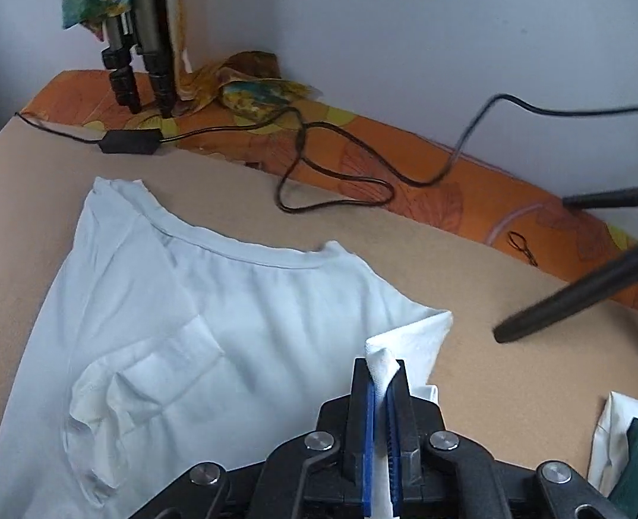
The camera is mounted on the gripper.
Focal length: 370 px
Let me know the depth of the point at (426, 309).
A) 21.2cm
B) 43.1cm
A)

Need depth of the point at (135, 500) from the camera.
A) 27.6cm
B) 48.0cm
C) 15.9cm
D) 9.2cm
C)

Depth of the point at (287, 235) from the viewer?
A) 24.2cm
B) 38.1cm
A)

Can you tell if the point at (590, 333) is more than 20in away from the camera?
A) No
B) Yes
A)

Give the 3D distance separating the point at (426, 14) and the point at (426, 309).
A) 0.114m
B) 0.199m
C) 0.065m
B)

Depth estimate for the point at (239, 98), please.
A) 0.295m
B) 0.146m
A)

